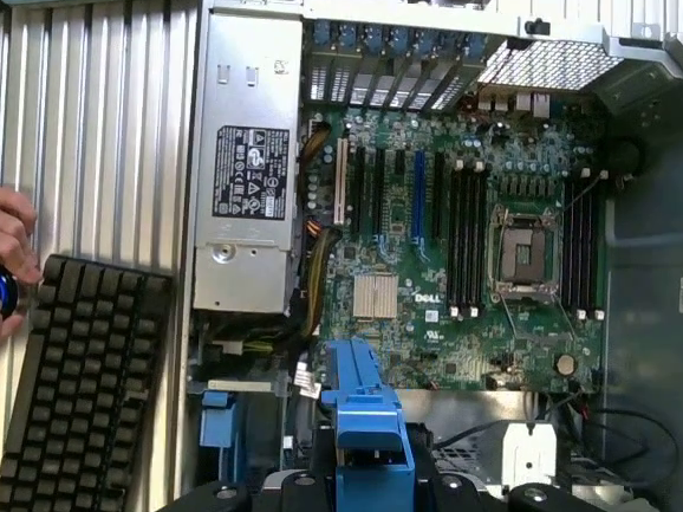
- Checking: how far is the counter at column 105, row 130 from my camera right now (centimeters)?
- 48.2 cm
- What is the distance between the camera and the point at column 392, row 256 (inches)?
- 18.9 in
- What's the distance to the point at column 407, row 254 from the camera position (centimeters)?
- 48.2 cm
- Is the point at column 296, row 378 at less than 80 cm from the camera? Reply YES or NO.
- YES
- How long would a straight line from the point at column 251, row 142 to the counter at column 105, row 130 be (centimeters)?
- 24.7 cm
